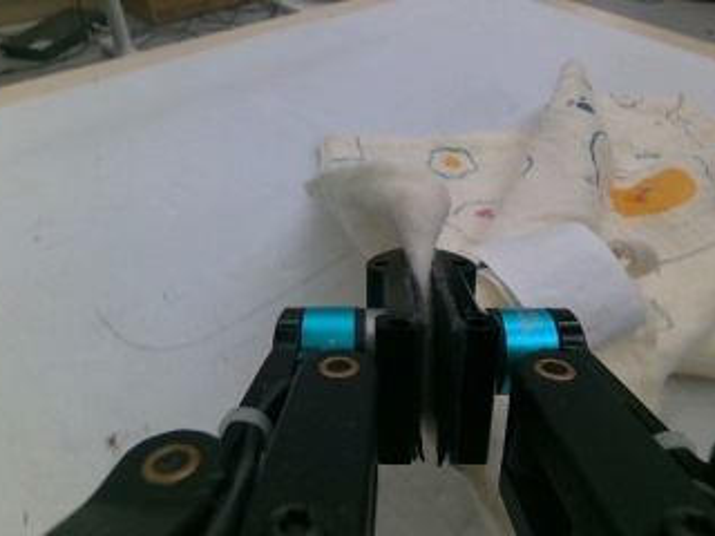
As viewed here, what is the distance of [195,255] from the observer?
0.690 ft

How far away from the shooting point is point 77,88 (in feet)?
1.029

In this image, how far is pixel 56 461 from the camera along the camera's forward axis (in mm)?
147

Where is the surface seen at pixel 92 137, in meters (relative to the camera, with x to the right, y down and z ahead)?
(-0.148, -0.073, 0.274)

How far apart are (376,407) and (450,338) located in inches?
0.85

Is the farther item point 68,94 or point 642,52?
point 642,52

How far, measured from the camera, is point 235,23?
214.2cm

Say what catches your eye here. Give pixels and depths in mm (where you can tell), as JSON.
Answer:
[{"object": "cloth", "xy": [678, 224]}, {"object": "white label", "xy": [566, 278], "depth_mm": 142}]

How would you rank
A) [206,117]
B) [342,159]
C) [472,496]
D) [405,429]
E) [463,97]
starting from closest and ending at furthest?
[405,429] < [472,496] < [342,159] < [206,117] < [463,97]

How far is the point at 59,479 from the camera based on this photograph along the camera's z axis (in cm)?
14.3

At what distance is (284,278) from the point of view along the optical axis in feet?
0.666

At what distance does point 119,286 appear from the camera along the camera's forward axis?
196mm

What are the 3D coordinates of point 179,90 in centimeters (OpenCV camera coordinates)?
(-11.5, -11.6, 31.7)

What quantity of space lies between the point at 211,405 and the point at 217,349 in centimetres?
2.2

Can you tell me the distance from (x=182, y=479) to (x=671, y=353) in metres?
0.167

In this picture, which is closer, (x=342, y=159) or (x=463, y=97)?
(x=342, y=159)

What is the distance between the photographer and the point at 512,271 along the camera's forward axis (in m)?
0.146

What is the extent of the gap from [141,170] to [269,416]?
0.218m
